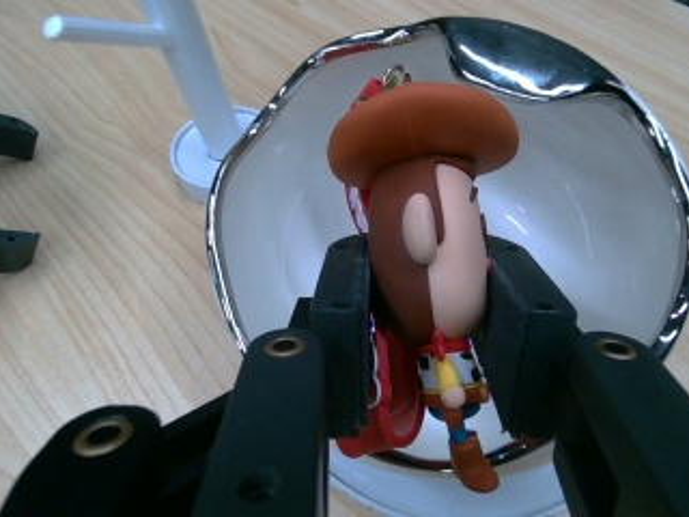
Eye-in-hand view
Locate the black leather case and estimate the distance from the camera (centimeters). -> Not in the image
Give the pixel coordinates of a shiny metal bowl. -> (619, 138)
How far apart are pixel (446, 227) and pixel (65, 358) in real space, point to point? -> About 20.0 centimeters
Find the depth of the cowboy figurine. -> About 8.3 centimeters
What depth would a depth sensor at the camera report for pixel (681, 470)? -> About 4.6 centimeters
